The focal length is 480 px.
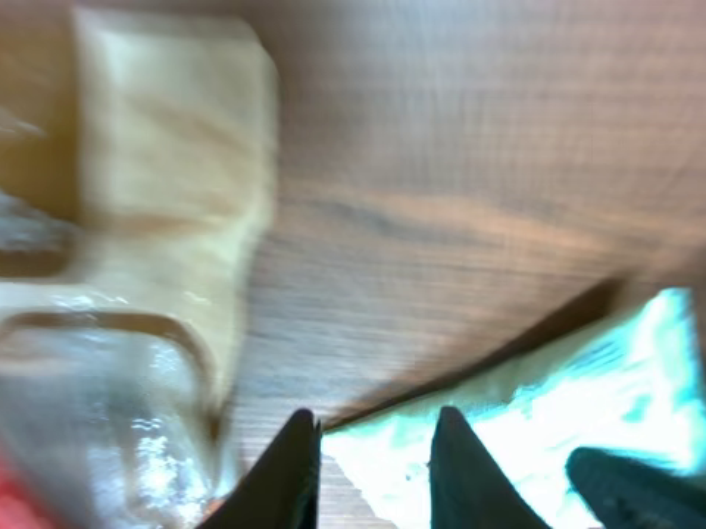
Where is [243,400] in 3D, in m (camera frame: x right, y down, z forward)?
(-0.041, 0.051, 0.180)

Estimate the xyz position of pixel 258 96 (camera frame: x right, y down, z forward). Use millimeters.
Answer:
(-27, -48, 138)

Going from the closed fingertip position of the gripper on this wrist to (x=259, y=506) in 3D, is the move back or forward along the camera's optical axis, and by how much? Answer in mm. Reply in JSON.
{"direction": "back", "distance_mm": 36}

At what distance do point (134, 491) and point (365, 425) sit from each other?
83mm

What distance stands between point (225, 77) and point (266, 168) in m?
0.027

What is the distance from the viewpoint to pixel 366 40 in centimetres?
13.4

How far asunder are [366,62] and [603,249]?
0.104 m

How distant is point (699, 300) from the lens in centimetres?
17.8

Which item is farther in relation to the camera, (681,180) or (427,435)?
(427,435)

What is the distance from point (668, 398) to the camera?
0.521ft

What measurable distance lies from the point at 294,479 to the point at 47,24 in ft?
0.436

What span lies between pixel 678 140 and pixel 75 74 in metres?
0.183

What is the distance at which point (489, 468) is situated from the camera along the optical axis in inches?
2.69

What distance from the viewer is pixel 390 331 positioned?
0.568ft

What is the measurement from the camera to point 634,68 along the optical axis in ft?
0.467

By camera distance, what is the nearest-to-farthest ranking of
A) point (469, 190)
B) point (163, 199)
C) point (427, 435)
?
1. point (163, 199)
2. point (469, 190)
3. point (427, 435)

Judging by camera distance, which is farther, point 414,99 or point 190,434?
point 190,434

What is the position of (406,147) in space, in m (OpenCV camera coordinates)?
(0.017, -0.036, 0.147)

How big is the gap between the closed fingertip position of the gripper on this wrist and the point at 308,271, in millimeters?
75

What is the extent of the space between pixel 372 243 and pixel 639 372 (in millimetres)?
101

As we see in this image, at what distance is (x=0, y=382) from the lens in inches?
5.45

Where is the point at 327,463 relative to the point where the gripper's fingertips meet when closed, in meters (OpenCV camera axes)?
(-0.013, 0.047, 0.100)

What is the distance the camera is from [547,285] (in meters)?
0.170

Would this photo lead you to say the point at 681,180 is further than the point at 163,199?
Yes

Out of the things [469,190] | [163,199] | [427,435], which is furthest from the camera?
[427,435]

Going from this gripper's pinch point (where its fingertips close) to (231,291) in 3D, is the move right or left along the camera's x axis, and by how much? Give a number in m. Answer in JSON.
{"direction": "left", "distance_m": 0.040}

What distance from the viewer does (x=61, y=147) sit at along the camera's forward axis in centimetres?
12.8
